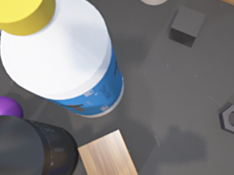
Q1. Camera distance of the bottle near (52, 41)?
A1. It's 12.7 cm away.

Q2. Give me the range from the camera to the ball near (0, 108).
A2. Looks like 23.8 cm.

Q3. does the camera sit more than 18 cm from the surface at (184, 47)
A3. yes

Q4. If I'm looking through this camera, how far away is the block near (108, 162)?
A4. It's roughly 22.6 cm from the lens.

